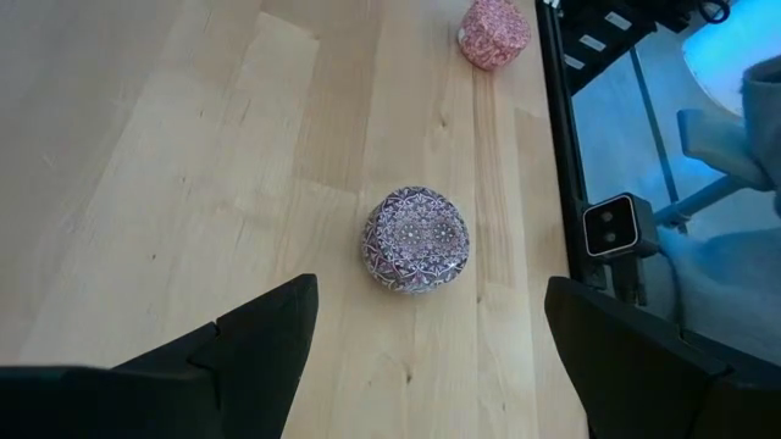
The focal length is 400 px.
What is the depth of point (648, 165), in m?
1.98
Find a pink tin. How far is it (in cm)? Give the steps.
Pixel: (494, 32)
Edges: (458, 35), (530, 35)
Span in the image = 530 - 458 = 72 px
True span ~ 6.6 cm
Distance from the camera = focal length * true span / span in the image = 400 * 6.6 / 72 = 36.7 cm
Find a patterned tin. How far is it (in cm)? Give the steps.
Pixel: (416, 239)
Edges: (389, 193), (436, 287)
Span in the image = sqrt((436 - 389)**2 + (287 - 193)**2) = 105 px
True span ~ 6.1 cm
Distance from the camera = focal length * true span / span in the image = 400 * 6.1 / 105 = 23.2 cm
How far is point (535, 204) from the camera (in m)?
0.34
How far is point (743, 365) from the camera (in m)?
0.06
